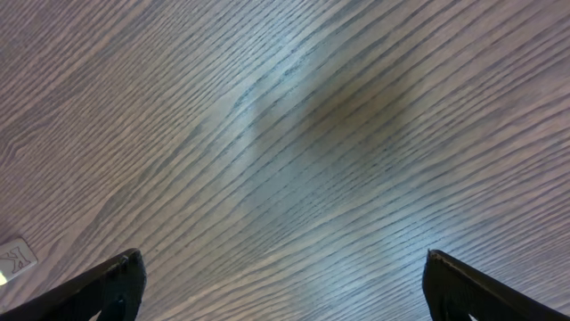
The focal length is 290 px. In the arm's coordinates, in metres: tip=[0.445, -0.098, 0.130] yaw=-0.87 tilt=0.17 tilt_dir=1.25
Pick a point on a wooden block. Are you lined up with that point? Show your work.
Wooden block: pixel (19, 259)
Spot straight below the gripper: (299, 156)
Gap right in the picture ≈ -0.263 m
Gap up in the picture ≈ -0.107 m
Picture right, in the arm's axes = (cos(yaw), sin(yaw)) = (cos(-0.87), sin(-0.87)) = (0.645, -0.764)
Picture up, in the arm's axes = (-sin(yaw), cos(yaw)) = (0.764, 0.645)
Move = gap right × picture right + gap up × picture up = -0.263 × (0.645, -0.764) + (-0.107) × (0.764, 0.645) = (-0.251, 0.132) m
Target = tip + move = (0.445, -0.098) + (-0.251, 0.132) = (0.194, 0.034) m
Length of the move = √((-0.251)² + 0.132²) = 0.284 m
Lined up (within 0.02 m)? 0.284 ≥ 0.02, so no
